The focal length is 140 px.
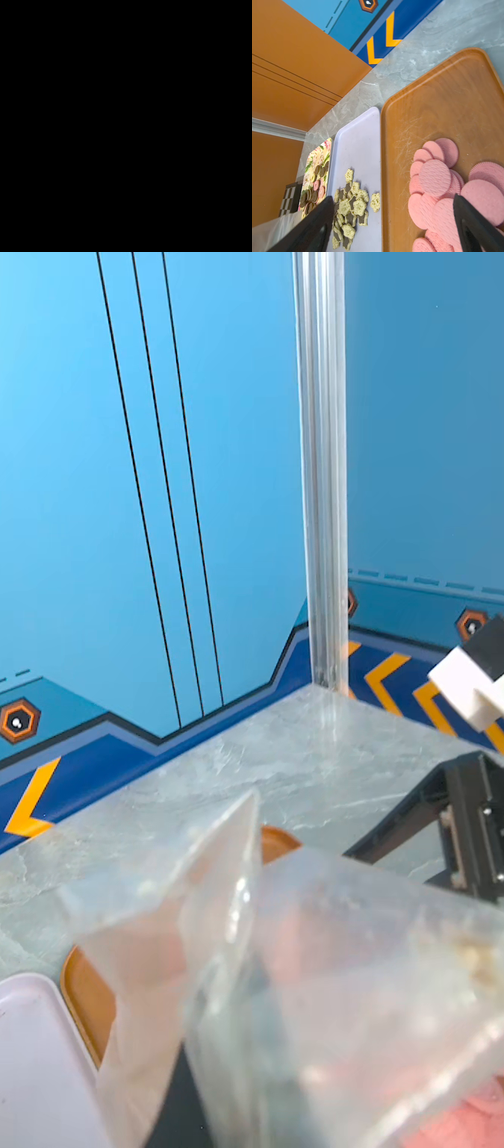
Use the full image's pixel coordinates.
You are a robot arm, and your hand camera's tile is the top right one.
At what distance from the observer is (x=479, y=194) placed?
145 millimetres

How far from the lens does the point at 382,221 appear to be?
0.244 m

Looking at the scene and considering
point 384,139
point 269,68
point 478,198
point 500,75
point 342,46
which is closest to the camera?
point 478,198

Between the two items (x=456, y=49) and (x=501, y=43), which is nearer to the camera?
(x=501, y=43)

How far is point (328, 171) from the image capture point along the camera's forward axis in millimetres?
451

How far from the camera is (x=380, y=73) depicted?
0.412 m

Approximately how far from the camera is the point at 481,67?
0.618 ft

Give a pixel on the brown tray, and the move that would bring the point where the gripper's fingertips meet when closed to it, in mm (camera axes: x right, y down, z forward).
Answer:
[458, 97], offset (113, -89, 109)

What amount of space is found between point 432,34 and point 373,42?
18.7 centimetres

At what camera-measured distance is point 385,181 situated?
272 millimetres

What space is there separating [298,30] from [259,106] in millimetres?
427

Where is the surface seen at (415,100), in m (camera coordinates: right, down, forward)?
(0.077, -0.048, 0.271)

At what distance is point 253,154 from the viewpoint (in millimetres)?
727

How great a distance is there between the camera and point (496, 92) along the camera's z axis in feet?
0.542

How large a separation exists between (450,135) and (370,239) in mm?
227

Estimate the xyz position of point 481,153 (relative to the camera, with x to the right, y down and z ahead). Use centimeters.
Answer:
(13.0, 3.2, 16.3)

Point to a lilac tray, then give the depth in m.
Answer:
(358, 135), 0.405 m

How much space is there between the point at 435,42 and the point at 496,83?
0.529ft
